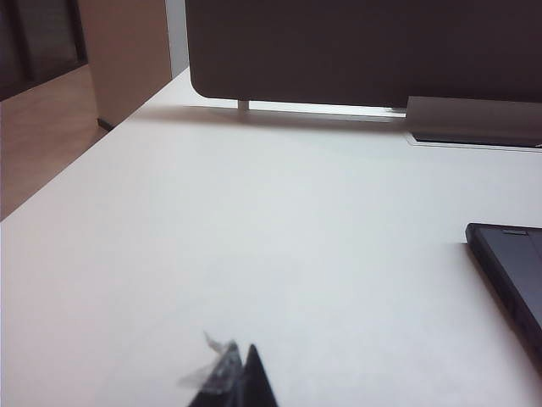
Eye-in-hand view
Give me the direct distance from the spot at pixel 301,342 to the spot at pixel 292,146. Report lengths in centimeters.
39.0 cm
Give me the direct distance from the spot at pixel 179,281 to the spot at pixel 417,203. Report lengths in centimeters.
29.7 cm
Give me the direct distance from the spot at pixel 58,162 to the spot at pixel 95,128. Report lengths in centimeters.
55.1 cm
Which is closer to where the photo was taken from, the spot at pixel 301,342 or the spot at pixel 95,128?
the spot at pixel 301,342
